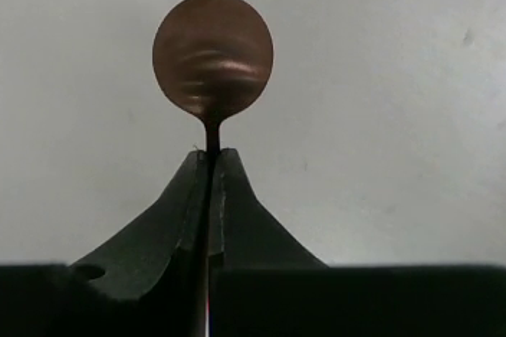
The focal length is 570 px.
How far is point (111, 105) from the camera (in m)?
0.285
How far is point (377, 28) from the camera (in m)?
0.258
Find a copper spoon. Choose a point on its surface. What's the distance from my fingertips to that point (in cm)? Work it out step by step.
Where the fingertips would meet: pixel (215, 162), depth ≈ 14.9 cm
Copper spoon: pixel (212, 42), depth ≈ 12.5 cm
Forward = object depth − fingertip depth = 12.5 − 14.9 = -2.4 cm
Right of the fingertips ≈ 0.0 cm
Down from the fingertips ≈ -2.9 cm
Distance = √(forward² + right² + down²) = √((-2.4)² + 0.0² + (-2.9)²) = 3.8 cm
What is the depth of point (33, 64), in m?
0.293
